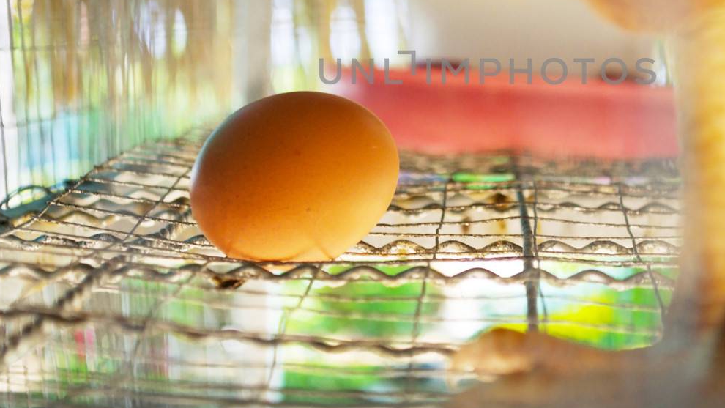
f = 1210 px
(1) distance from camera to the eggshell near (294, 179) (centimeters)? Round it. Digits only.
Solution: 32
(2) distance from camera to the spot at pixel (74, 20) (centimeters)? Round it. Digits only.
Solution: 42
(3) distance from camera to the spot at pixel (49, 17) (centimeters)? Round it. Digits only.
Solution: 41
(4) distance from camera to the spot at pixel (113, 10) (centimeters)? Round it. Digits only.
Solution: 42
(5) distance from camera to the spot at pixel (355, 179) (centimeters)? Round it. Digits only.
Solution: 33
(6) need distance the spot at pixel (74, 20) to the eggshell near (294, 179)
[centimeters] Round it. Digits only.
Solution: 14
